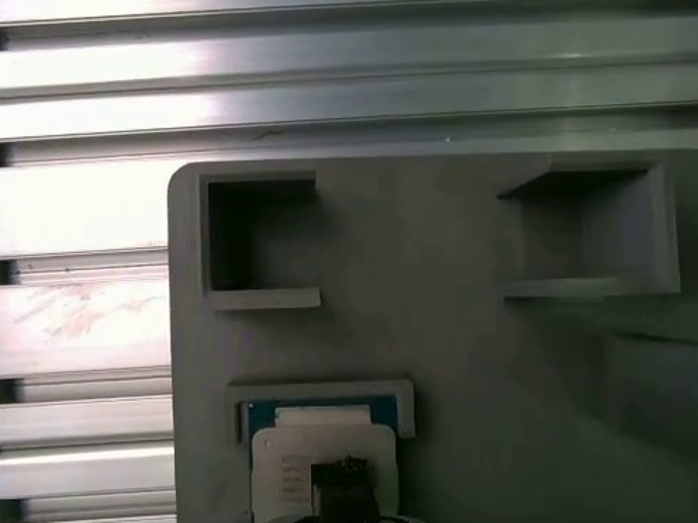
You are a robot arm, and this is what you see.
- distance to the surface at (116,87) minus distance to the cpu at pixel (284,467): 0.025 m
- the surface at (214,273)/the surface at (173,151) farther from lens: the surface at (173,151)
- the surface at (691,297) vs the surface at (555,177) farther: the surface at (691,297)
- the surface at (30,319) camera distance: 0.179 m
